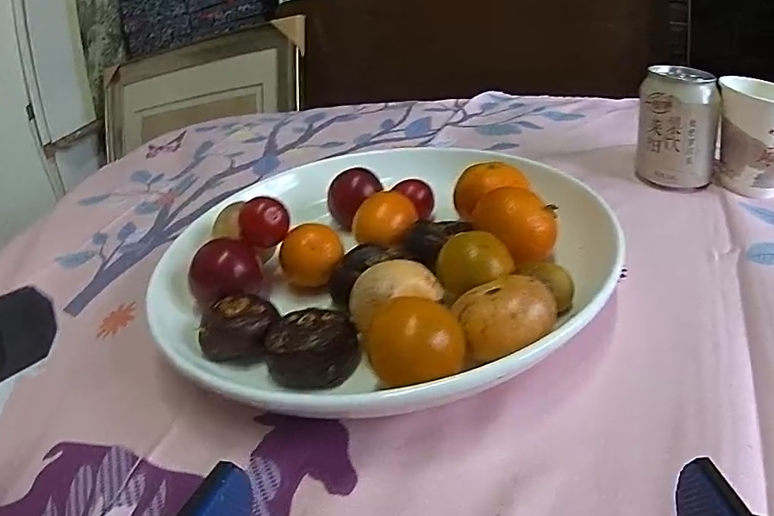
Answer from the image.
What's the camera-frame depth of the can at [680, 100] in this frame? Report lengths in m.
0.342 m
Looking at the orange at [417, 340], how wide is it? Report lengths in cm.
3.6 cm
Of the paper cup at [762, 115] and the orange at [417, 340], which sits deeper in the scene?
the paper cup
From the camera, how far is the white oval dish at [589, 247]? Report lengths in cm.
27.9 cm
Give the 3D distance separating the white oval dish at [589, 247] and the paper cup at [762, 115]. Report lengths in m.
0.188 m
